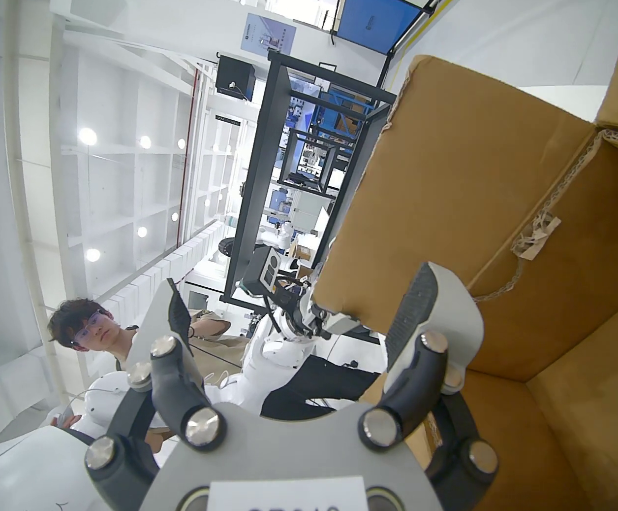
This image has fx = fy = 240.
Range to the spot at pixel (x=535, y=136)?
14.8 cm
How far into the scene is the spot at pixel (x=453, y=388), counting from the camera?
7.6 cm
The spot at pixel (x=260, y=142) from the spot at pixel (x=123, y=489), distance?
72.2 cm
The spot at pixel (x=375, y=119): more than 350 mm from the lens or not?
Yep
